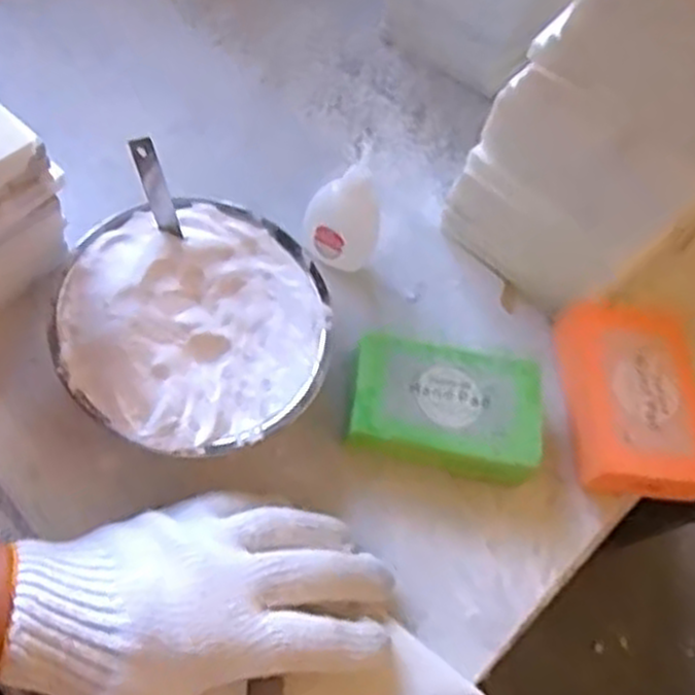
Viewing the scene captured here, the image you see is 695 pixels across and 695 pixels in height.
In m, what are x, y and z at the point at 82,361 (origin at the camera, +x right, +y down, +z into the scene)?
(-0.136, 0.008, 0.406)

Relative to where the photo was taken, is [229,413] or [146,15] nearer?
[229,413]

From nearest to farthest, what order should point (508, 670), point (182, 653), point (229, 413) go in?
point (182, 653) → point (229, 413) → point (508, 670)

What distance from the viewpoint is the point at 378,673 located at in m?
0.403

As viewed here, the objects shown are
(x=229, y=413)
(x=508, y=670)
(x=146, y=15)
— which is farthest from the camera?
(x=508, y=670)

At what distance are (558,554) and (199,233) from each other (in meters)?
0.245

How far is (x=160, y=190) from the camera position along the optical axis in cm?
47.0

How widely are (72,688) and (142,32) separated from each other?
450 mm

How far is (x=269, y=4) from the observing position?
621mm

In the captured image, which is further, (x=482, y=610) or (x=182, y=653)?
(x=482, y=610)

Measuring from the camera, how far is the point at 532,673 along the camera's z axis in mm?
1291

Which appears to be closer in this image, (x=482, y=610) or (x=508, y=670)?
(x=482, y=610)

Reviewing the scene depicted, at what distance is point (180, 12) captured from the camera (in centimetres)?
60.3

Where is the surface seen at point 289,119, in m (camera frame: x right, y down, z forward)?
(-0.042, -0.161, 0.569)

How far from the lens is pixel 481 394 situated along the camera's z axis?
46.2cm

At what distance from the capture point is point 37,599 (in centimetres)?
34.6

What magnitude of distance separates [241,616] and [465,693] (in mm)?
110

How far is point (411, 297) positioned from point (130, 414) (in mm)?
196

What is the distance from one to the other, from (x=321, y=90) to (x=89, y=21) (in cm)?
18.8

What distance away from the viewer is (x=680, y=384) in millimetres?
491

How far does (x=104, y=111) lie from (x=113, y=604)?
1.111ft

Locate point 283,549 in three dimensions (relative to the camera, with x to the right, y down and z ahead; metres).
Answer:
(-0.034, 0.092, 0.404)

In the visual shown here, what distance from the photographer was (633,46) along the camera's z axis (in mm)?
375
